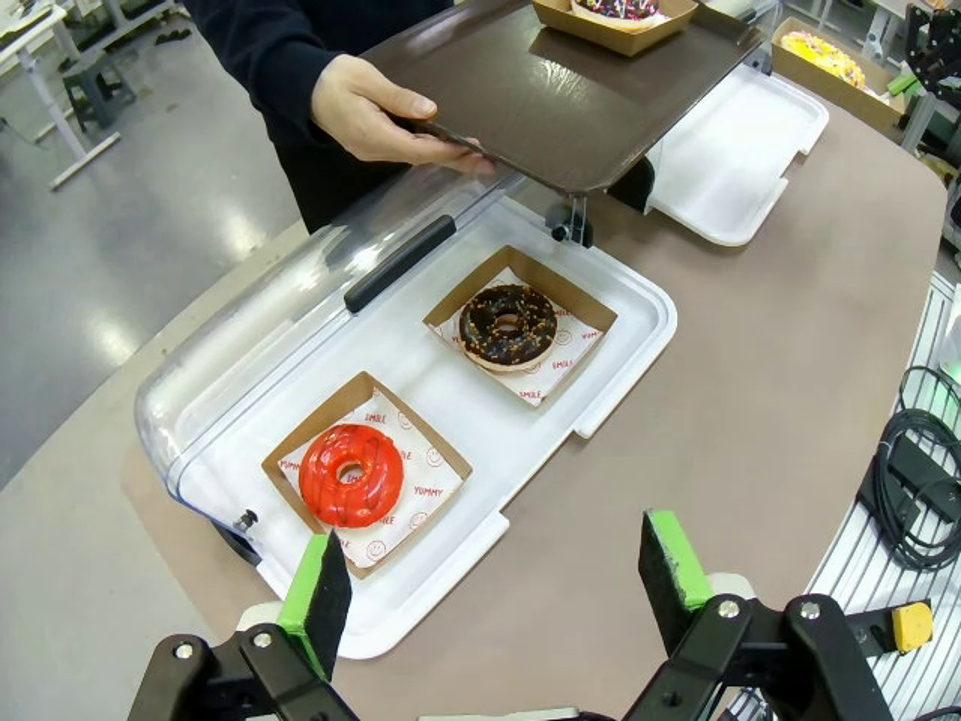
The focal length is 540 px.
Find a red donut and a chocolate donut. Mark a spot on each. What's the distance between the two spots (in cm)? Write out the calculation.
Red donut: pixel (346, 503), depth ≈ 42.6 cm
Chocolate donut: pixel (508, 322), depth ≈ 51.5 cm
Difference across the image ≈ 20.6 cm
Depth difference = 51.5 - 42.6 = 8.9 cm
Straight-line distance = sqrt(difference across the image^2 + depth difference^2) = sqrt(20.6^2 + 8.9^2) = 22.4 cm
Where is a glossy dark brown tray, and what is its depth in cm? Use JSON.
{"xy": [568, 111], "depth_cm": 39.6}
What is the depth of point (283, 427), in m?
0.490
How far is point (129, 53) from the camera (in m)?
2.714
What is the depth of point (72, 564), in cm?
117.2
